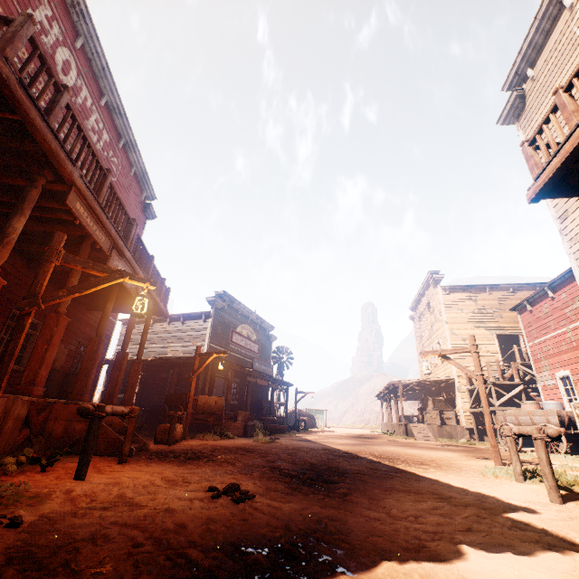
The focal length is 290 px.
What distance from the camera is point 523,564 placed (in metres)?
2.02

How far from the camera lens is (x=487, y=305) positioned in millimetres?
22156

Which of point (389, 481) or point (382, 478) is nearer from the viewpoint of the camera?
point (389, 481)

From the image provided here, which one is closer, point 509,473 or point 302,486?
point 302,486

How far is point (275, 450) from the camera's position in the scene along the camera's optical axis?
8.37 m

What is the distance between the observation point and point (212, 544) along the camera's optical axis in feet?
6.81

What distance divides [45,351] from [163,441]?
437 centimetres

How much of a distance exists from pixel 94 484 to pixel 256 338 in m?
21.7

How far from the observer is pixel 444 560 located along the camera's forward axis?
79.8 inches

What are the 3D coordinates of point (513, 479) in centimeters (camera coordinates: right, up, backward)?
(402, -342, -520)

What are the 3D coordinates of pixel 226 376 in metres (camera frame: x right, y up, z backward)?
(-4.35, -6.05, -20.05)

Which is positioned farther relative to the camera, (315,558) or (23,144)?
(23,144)

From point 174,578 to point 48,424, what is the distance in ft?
19.7

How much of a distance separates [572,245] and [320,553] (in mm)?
10791

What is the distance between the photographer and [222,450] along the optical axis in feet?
25.2

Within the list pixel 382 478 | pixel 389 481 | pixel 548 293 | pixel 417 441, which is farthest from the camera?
pixel 417 441

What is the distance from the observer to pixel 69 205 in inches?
207

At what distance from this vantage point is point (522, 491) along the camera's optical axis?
4.38 metres

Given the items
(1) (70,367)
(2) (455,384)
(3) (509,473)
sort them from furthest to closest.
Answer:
1. (2) (455,384)
2. (1) (70,367)
3. (3) (509,473)

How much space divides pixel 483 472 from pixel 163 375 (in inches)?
700

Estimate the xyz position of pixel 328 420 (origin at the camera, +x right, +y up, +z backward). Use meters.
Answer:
(9.87, -32.79, -72.62)

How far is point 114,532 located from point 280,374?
31.0m

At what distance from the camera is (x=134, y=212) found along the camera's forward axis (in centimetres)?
1576
